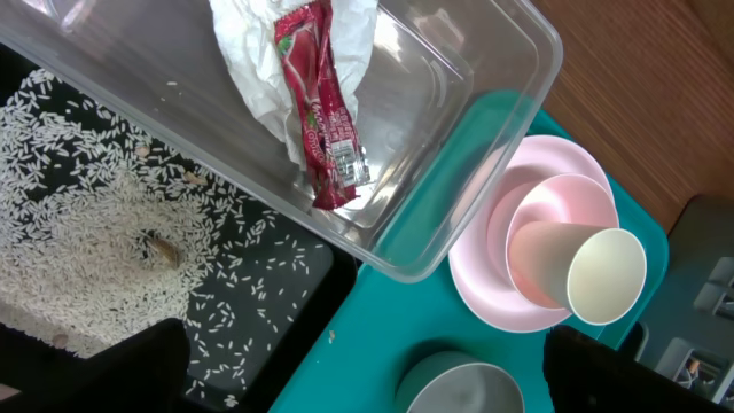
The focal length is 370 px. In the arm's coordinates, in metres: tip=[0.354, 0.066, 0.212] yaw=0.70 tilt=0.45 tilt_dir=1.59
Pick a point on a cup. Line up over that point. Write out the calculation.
Cup: pixel (582, 262)
Where the gripper would land: (289, 219)
Offset right in the image ~ 0.204 m
Offset up in the image ~ -0.025 m
Image right, in the arm's axes = (cos(yaw), sin(yaw)) = (cos(0.70), sin(0.70)) = (0.765, 0.644)
Image up, in the arm's axes = (-sin(yaw), cos(yaw)) = (-0.644, 0.765)
Move = offset right * image right + offset up * image up = 0.204 * (0.765, 0.644) + (-0.025) * (-0.644, 0.765) = (0.172, 0.112) m
New position = tip + move = (0.354, 0.066) + (0.172, 0.112) = (0.526, 0.178) m
Length of the move = sqrt(0.172**2 + 0.112**2) = 0.205 m
Lined up before moving (within 0.02 m)? 0.205 >= 0.02, so no
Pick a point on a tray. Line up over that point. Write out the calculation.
Tray: pixel (398, 321)
Where the gripper would land: (289, 219)
Offset right in the image ~ 0.096 m
Offset up in the image ~ -0.098 m
Image right, in the arm's axes = (cos(yaw), sin(yaw)) = (cos(0.70), sin(0.70)) = (0.765, 0.644)
Image up, in the arm's axes = (-sin(yaw), cos(yaw)) = (-0.644, 0.765)
Move = offset right * image right + offset up * image up = 0.096 * (0.765, 0.644) + (-0.098) * (-0.644, 0.765) = (0.137, -0.013) m
New position = tip + move = (0.354, 0.066) + (0.137, -0.013) = (0.491, 0.053) m
Length of the move = sqrt(0.137**2 + (-0.013)**2) = 0.138 m
Lined up before moving (within 0.02 m)? 0.138 >= 0.02, so no
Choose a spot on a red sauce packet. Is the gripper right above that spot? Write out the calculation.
Red sauce packet: pixel (335, 162)
Where the gripper would land: (289, 219)
Offset right in the image ~ 0.029 m
Offset up in the image ~ 0.046 m
Image right, in the arm's axes = (cos(yaw), sin(yaw)) = (cos(0.70), sin(0.70)) = (0.765, 0.644)
Image up, in the arm's axes = (-sin(yaw), cos(yaw)) = (-0.644, 0.765)
Move = offset right * image right + offset up * image up = 0.029 * (0.765, 0.644) + 0.046 * (-0.644, 0.765) = (-0.007, 0.054) m
New position = tip + move = (0.354, 0.066) + (-0.007, 0.054) = (0.347, 0.120) m
Length of the move = sqrt((-0.007)**2 + 0.054**2) = 0.054 m
Lined up (within 0.02 m)? 0.054 >= 0.02, so no
